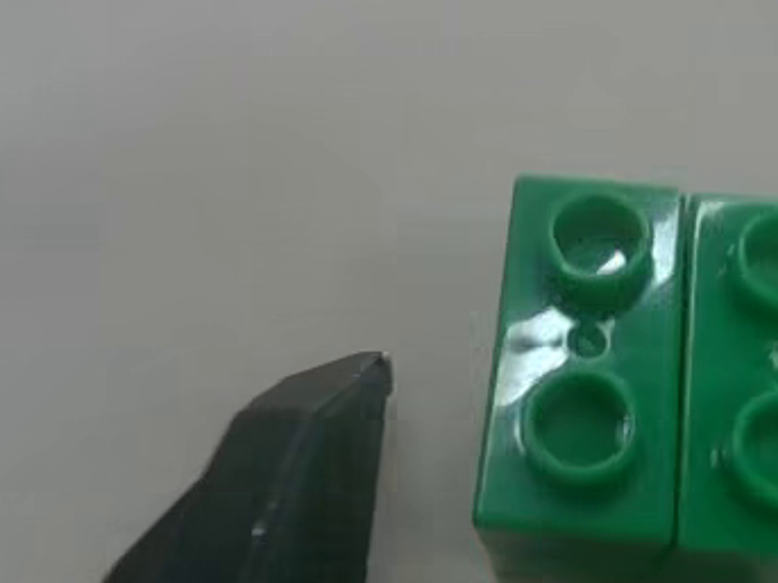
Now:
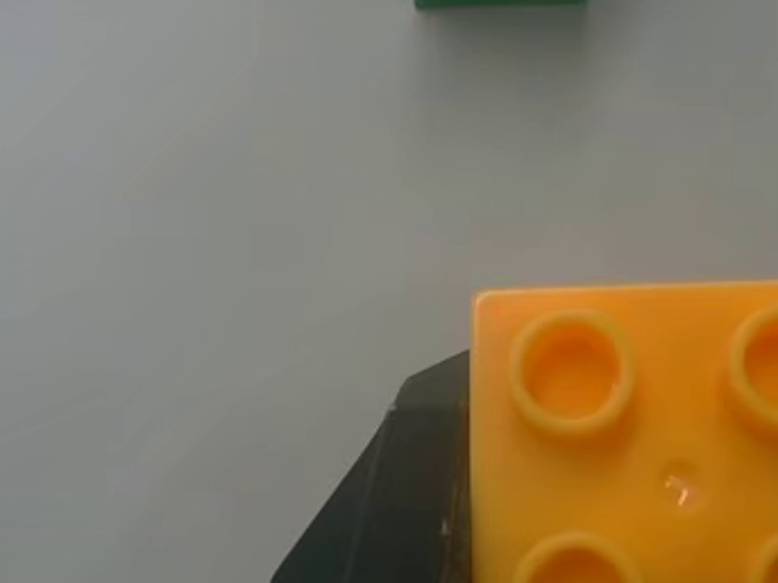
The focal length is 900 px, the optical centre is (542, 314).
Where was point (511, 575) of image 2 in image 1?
moved
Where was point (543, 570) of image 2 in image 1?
moved
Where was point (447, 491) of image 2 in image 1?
on the gripper
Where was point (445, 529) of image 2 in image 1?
on the gripper
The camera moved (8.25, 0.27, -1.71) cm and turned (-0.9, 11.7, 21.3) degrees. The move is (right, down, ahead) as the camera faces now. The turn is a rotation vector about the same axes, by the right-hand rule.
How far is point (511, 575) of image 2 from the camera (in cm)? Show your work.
Match in image 1: it moved, so can't triangulate
Depth by eye ≈ 6.9 cm
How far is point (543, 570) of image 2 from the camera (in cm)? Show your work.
Match in image 1: it moved, so can't triangulate
Depth by eye ≈ 6.9 cm
